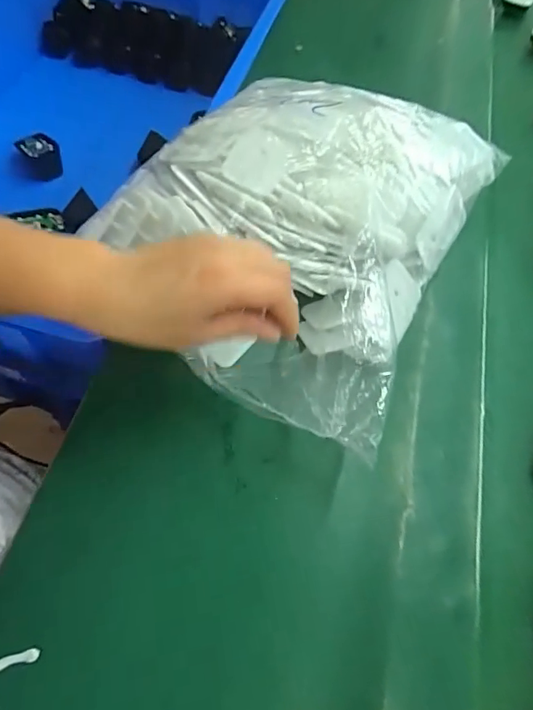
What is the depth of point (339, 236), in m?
0.337
